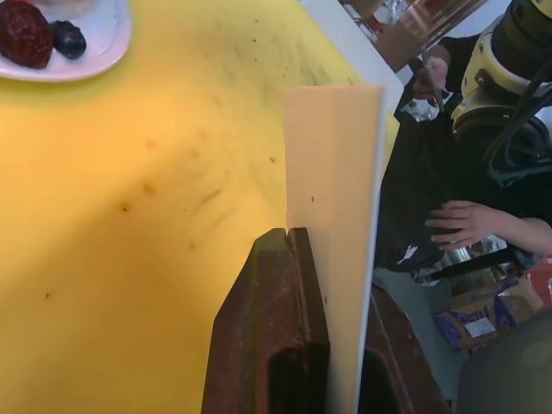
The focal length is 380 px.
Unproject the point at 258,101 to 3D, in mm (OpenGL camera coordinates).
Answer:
(-11, 66, -238)

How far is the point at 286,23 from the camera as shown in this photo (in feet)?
1.114

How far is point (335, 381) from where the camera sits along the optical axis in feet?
0.196

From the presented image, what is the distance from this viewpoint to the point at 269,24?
1.015 ft

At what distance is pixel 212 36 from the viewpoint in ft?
0.779

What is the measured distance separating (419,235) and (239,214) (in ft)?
2.790

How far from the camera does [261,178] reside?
197 mm

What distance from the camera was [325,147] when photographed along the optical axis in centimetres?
6.5

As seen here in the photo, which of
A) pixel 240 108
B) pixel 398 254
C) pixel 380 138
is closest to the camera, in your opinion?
pixel 380 138

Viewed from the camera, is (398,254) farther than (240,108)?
Yes

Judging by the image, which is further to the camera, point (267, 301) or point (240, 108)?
point (240, 108)

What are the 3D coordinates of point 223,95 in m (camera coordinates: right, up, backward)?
(-0.030, 0.063, -0.214)

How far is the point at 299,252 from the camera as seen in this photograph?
0.234 ft

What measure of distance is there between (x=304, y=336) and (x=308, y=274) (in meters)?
0.011

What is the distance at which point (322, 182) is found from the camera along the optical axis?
0.064 metres

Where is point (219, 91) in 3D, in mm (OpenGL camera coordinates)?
(-32, 65, -214)

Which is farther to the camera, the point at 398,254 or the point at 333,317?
the point at 398,254

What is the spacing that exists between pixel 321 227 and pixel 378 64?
0.508 metres

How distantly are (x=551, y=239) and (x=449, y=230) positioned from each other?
0.265m

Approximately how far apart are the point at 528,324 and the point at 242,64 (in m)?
0.213

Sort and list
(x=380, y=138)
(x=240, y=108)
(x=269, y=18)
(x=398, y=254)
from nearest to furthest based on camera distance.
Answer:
(x=380, y=138)
(x=240, y=108)
(x=269, y=18)
(x=398, y=254)

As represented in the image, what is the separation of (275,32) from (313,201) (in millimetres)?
277

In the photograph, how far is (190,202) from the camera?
155 mm
